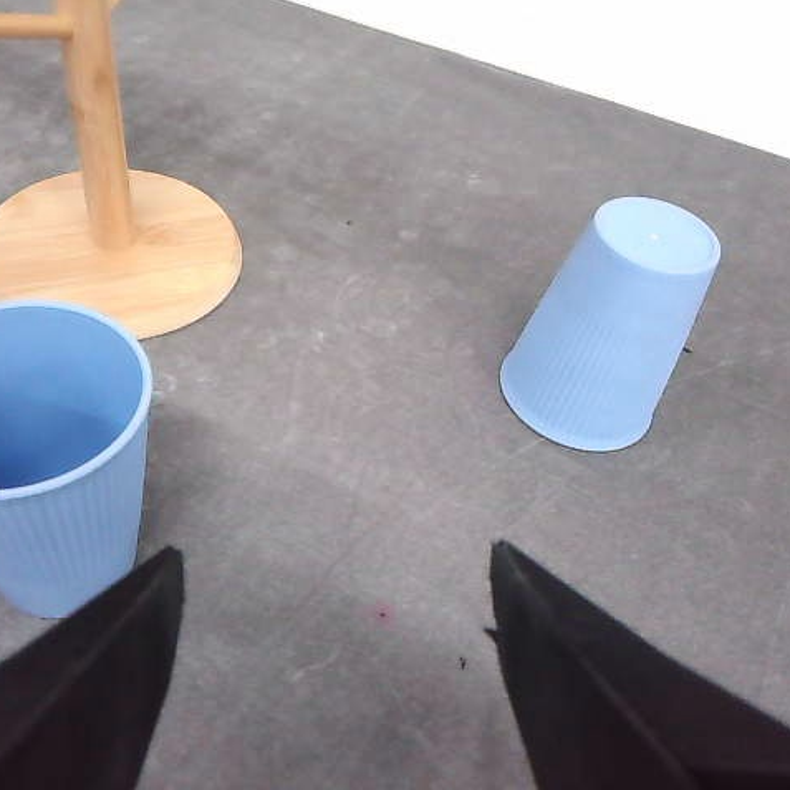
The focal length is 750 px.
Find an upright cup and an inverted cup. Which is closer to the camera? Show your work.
Upright cup: at (17, 451), depth ≈ 30.2 cm
Inverted cup: at (615, 323), depth ≈ 33.7 cm
Depths: 30.2 < 33.7
Closer to the camera: upright cup
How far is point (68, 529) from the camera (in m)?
0.242
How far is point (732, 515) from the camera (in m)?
0.371
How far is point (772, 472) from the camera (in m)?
0.392
